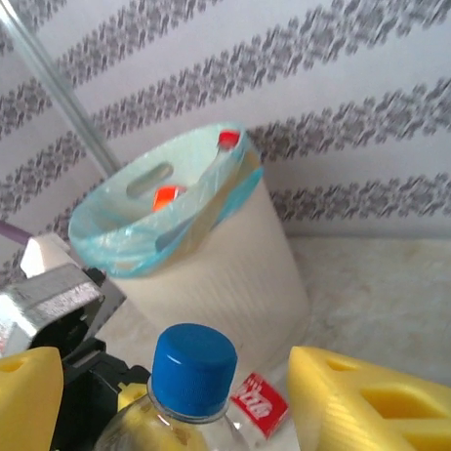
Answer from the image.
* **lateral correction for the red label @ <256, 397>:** Right.
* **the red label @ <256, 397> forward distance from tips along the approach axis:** 24.4 cm.
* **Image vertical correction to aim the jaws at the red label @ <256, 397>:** Down.
